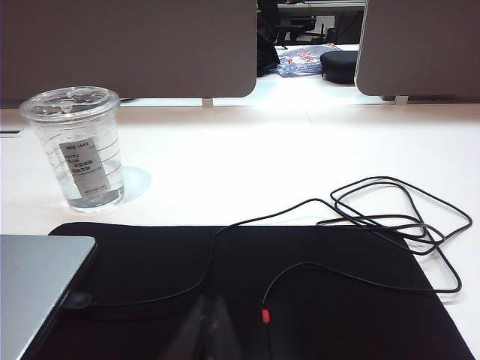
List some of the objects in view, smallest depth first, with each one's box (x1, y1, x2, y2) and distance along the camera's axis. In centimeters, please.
black desk mat: [37, 223, 473, 360], 25.8 cm
silver laptop: [0, 235, 95, 360], 27.5 cm
clear plastic cup: [20, 86, 124, 212], 33.3 cm
thin black cable: [92, 176, 472, 307], 35.8 cm
gray desk divider: [356, 0, 480, 100], 63.7 cm
gray desk divider: [1, 0, 256, 103], 64.1 cm
black backpack: [256, 13, 280, 76], 95.7 cm
blue patterned plastic bag: [272, 44, 341, 77], 99.5 cm

